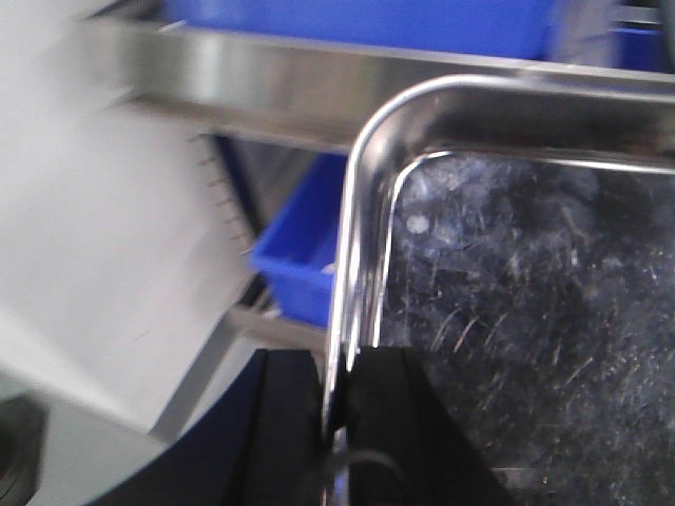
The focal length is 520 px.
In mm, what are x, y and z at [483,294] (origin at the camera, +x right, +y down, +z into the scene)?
(42, 18, 138)

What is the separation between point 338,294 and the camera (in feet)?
0.456

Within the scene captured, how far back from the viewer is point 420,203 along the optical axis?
145mm

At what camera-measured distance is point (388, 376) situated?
0.094m

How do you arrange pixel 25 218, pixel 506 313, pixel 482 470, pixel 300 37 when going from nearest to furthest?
1. pixel 482 470
2. pixel 506 313
3. pixel 300 37
4. pixel 25 218

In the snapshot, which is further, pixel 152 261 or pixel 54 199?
pixel 152 261

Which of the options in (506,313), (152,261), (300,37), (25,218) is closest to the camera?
(506,313)

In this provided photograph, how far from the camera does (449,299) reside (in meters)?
0.138

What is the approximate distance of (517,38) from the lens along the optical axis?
349 mm

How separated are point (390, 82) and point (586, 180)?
0.261 metres

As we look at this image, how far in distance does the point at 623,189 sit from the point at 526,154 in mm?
28

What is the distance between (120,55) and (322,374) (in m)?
0.472

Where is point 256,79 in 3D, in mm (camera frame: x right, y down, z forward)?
(-56, -122, 434)

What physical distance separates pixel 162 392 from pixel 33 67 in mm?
607

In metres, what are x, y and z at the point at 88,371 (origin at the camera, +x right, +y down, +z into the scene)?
(-0.367, 0.225, 0.816)

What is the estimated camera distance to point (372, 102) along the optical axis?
0.404 m

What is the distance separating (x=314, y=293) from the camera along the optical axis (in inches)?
31.72

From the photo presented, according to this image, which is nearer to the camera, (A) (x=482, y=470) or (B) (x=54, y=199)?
(A) (x=482, y=470)

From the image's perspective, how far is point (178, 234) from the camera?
2.814ft

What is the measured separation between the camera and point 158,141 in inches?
30.45

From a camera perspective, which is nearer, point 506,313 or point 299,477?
point 299,477

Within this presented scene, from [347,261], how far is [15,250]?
637 millimetres

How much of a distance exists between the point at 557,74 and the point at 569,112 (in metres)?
0.035
